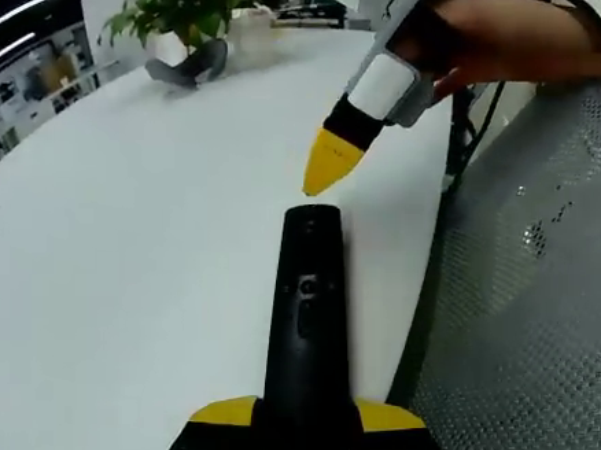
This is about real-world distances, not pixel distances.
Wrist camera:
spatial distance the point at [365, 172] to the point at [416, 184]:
4.6 centimeters
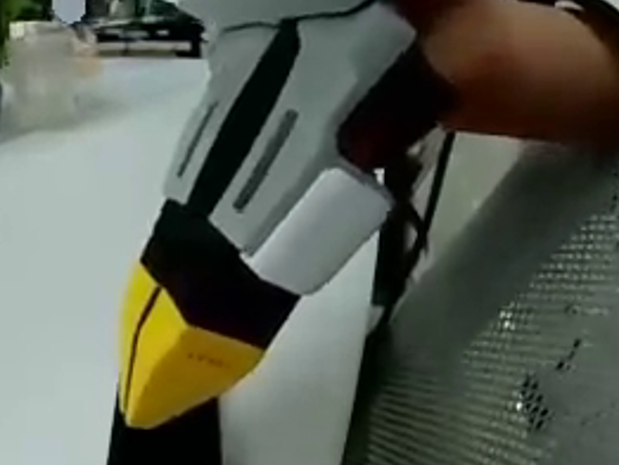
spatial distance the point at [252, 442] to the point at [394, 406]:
6.0 centimeters
